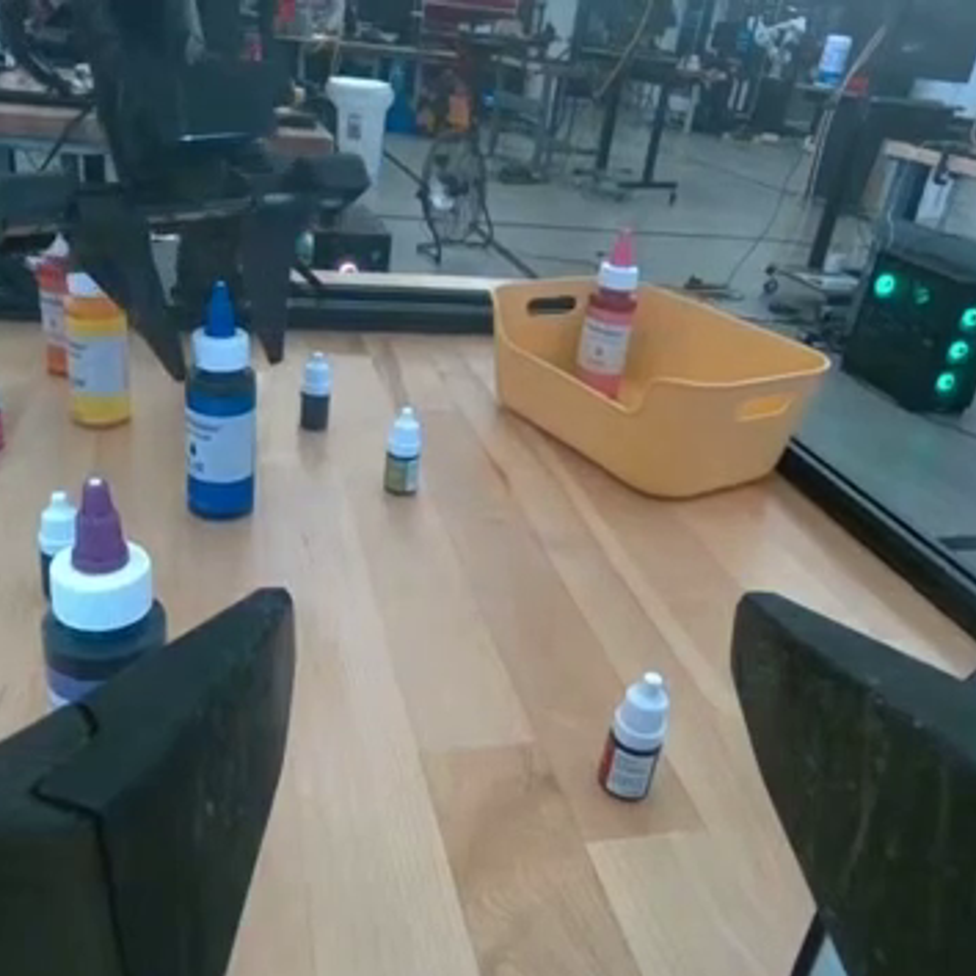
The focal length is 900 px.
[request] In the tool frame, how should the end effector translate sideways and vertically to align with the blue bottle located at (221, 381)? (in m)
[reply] left by 0.107, down by 0.044
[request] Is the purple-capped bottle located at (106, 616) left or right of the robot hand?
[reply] left
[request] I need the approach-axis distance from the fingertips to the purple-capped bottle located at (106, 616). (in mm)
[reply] 118
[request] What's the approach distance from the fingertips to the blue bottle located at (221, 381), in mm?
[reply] 316
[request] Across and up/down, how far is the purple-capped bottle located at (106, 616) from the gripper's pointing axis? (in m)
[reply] left by 0.097, down by 0.061
